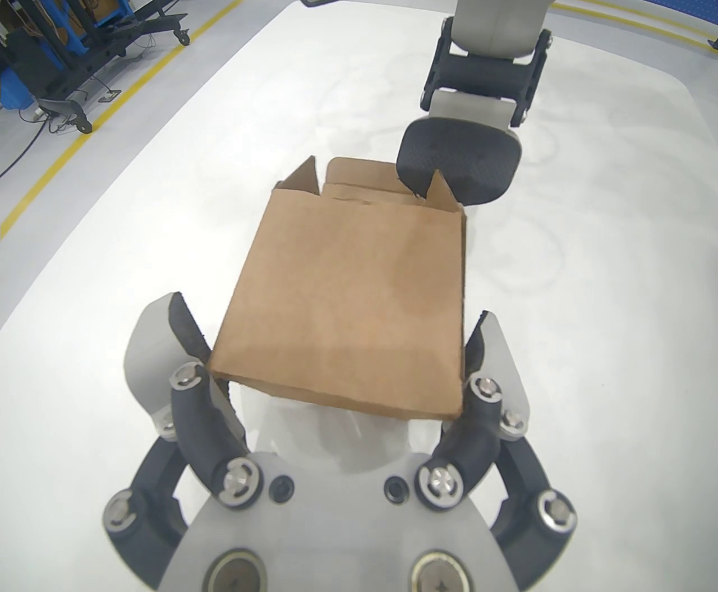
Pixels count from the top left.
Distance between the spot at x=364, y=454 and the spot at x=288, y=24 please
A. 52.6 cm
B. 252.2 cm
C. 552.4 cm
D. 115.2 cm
A
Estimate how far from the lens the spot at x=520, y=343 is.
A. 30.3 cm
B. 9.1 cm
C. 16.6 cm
C
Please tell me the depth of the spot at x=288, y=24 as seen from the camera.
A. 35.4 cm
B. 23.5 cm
A
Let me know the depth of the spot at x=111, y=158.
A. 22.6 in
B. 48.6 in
B
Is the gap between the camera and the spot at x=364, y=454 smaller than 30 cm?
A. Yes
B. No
A
